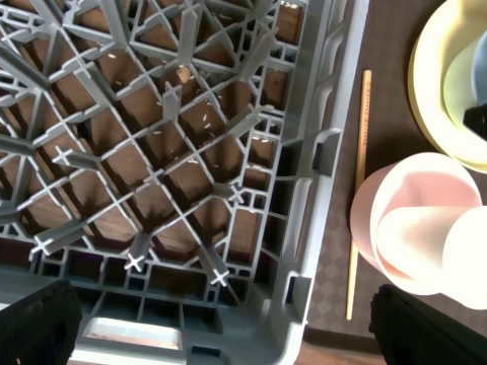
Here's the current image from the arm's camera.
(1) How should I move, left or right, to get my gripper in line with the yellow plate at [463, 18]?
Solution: Right, as far as I can tell.
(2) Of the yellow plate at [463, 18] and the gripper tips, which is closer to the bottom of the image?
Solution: The gripper tips are nearer the bottom of the image than the yellow plate at [463, 18].
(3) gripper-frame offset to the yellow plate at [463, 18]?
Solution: Go 23.8 centimeters to the right, 7.6 centimeters up and 29.7 centimeters forward.
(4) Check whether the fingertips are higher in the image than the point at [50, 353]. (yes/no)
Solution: Yes.
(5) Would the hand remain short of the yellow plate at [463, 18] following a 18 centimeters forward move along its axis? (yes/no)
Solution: Yes
